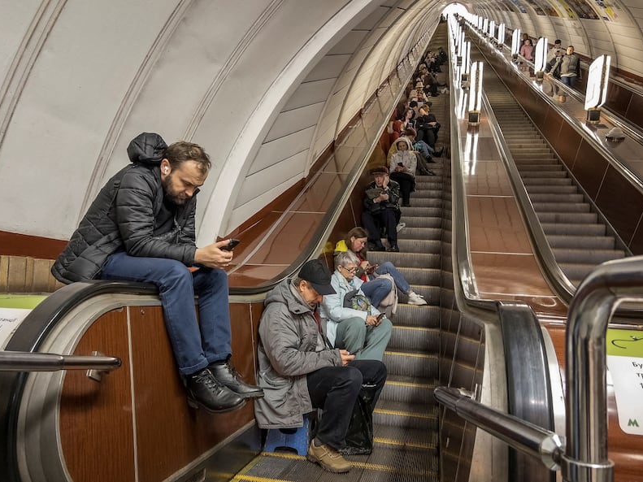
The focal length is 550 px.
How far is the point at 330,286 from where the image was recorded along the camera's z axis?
3.37m

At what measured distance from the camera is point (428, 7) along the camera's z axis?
22559 millimetres

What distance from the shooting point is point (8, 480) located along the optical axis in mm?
1689

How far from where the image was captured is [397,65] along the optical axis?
63.9 ft

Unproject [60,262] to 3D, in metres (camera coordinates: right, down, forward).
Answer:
(-1.14, 0.10, 2.39)

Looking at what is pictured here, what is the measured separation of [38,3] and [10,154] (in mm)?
1167

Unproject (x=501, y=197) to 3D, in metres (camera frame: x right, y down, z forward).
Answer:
(2.02, -0.49, 6.16)

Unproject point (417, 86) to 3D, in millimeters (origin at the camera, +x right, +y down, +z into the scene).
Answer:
(2484, -3999, 14201)

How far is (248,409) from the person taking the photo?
3332mm

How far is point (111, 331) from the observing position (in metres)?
2.14

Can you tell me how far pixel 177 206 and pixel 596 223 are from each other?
554 cm

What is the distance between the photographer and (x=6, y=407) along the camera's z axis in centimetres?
170

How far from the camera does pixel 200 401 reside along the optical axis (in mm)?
2549

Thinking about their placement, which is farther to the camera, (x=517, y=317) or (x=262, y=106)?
(x=262, y=106)

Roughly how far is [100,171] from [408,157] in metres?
4.51

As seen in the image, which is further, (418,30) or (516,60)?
(418,30)

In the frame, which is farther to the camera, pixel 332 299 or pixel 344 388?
pixel 332 299

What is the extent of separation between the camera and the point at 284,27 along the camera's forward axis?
703cm

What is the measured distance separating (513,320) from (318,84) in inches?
307

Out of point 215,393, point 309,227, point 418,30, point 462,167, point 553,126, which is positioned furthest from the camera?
point 418,30

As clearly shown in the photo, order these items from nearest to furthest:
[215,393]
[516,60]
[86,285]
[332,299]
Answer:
[86,285]
[215,393]
[332,299]
[516,60]

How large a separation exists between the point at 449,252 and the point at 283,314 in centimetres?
230

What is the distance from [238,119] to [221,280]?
4.97 meters
